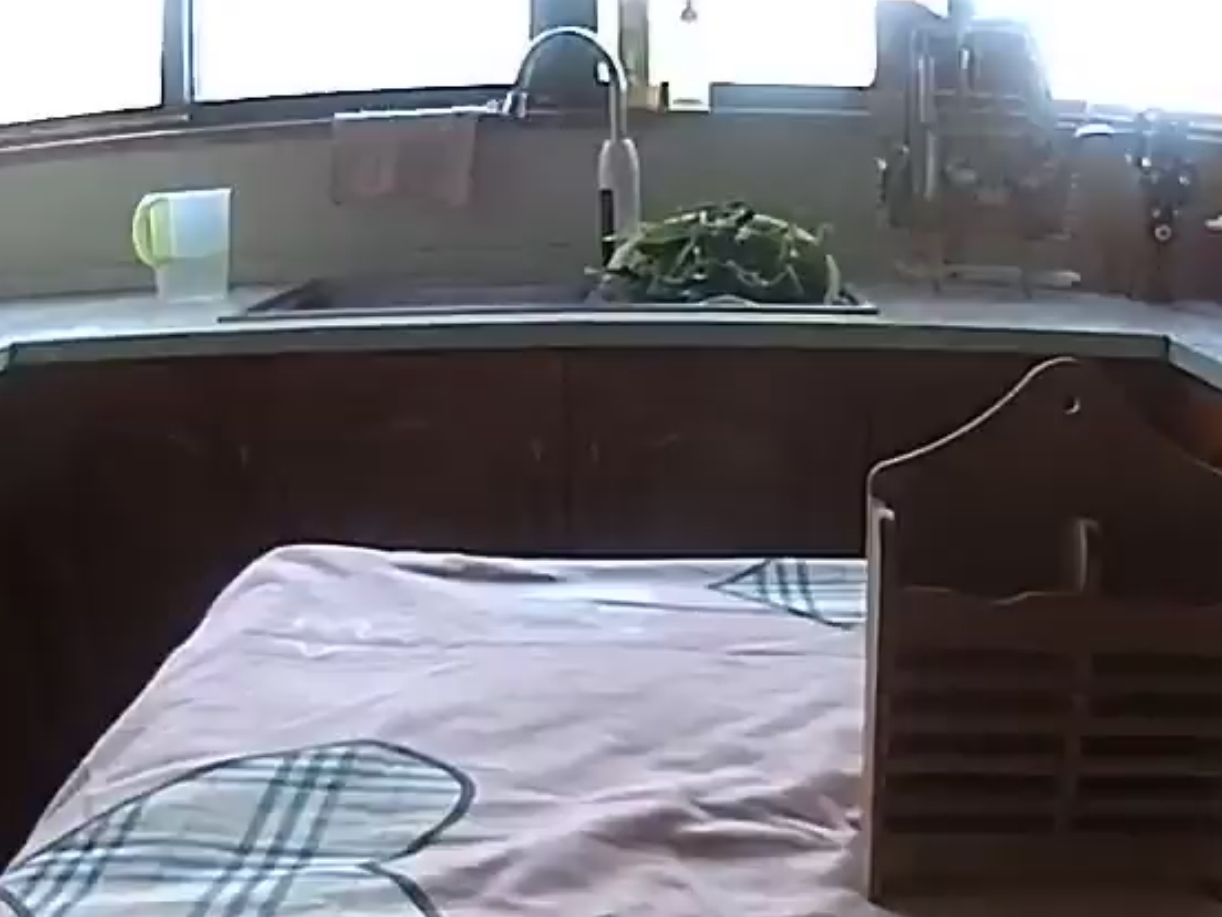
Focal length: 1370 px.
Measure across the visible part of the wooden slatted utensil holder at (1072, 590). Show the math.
Actual size ≈ 18.9 cm
Edge pixels: (1076, 883), (1085, 363)
Apparent size = √((1085 - 1076)² + (883 - 363)²) = 520 px
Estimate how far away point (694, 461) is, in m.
1.585
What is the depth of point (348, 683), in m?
0.649
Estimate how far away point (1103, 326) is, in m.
1.561
